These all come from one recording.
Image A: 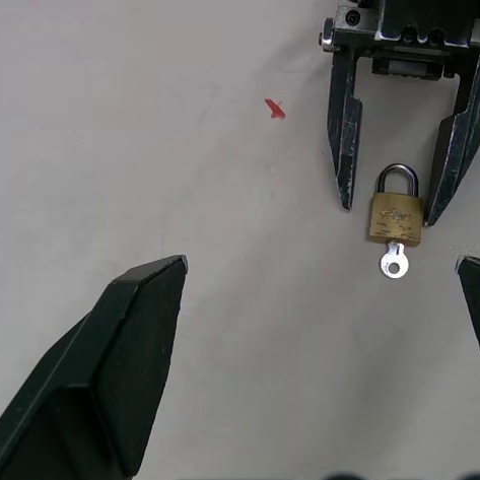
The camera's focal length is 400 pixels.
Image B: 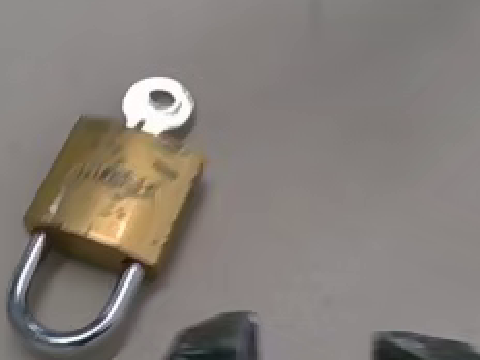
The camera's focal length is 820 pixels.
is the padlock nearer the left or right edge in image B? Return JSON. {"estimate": "left"}
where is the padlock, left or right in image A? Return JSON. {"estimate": "right"}
